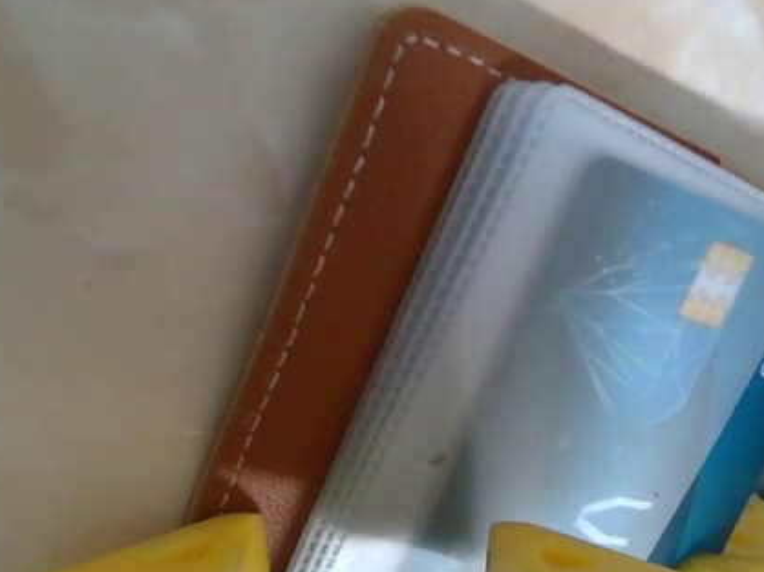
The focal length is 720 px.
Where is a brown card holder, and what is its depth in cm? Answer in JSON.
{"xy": [348, 267], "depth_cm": 8.3}
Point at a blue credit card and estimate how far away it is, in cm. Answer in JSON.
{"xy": [658, 359], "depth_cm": 9.6}
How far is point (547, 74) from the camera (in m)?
0.09
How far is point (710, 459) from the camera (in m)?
0.11
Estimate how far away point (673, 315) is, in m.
0.09
